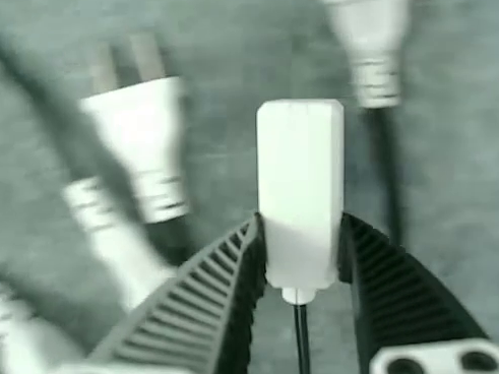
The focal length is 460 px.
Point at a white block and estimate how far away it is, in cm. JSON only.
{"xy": [299, 179], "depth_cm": 11.8}
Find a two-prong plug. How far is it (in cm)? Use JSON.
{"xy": [137, 148], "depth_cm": 13.0}
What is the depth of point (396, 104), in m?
0.137
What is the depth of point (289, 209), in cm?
11.9
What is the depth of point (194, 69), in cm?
12.8
